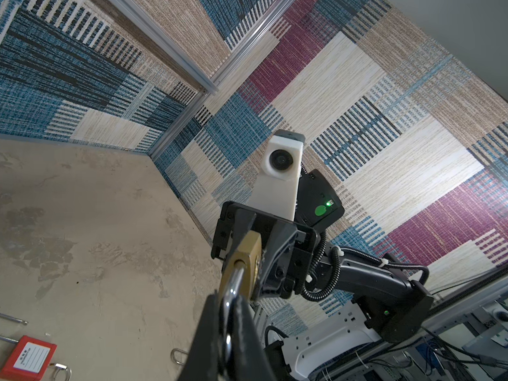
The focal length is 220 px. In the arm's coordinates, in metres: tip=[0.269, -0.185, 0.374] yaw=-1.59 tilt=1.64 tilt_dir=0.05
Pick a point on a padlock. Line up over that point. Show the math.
Padlock: pixel (27, 362)
Where the gripper would land: (227, 308)
Gap right in the picture ≈ -0.034 m
Gap up in the picture ≈ 0.118 m, ignoring height (the point only appears below the landing spot because of the viewpoint)
Picture right, in the arm's axes = (cos(yaw), sin(yaw)) = (cos(-1.59), sin(-1.59)) = (-0.019, -1.000)
Picture up, in the arm's axes = (-sin(yaw), cos(yaw)) = (1.000, -0.019)
Move = gap right × picture right + gap up × picture up = -0.034 × (-0.019, -1.000) + 0.118 × (1.000, -0.019) = (0.119, 0.032) m
Target = tip + move = (0.269, -0.185) + (0.119, 0.032) = (0.388, -0.153) m
Distance to move = √(0.119² + 0.032²) = 0.123 m
Lined up before the move (within 0.02 m)? 0.123 ≥ 0.02, so no
